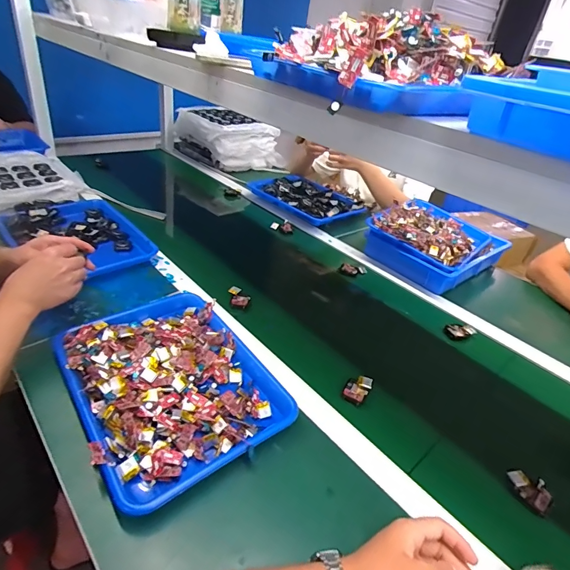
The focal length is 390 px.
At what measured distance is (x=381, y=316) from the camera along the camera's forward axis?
4.950 feet

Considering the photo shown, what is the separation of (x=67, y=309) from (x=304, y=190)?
770mm

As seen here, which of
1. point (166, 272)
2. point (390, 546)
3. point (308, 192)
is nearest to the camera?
point (390, 546)

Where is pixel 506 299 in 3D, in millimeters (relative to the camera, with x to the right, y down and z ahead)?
(529, 34, 943)

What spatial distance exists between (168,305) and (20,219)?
45.4cm

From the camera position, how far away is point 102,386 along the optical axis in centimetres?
52.7

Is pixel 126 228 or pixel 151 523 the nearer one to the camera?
pixel 151 523

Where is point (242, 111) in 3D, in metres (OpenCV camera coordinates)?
(-0.060, -0.243, 0.533)

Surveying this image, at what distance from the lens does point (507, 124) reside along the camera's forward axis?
299 millimetres

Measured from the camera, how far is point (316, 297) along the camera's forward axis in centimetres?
152.9

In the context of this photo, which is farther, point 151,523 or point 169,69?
point 169,69

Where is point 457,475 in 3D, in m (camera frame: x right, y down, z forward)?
(0.224, 0.246, 0.522)

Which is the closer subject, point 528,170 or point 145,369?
point 528,170

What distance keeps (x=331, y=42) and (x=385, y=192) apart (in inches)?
29.60

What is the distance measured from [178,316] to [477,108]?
0.54 meters

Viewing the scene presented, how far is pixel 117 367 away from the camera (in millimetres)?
546

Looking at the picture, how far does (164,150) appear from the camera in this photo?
5.017 feet

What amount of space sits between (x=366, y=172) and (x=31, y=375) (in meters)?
0.92

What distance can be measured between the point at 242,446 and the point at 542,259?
0.87 m

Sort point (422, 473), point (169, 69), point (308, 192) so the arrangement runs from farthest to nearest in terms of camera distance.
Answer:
point (308, 192), point (169, 69), point (422, 473)

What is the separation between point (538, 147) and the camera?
0.944 feet

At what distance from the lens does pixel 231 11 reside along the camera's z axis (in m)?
0.87

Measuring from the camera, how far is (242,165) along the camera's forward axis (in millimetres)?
1346
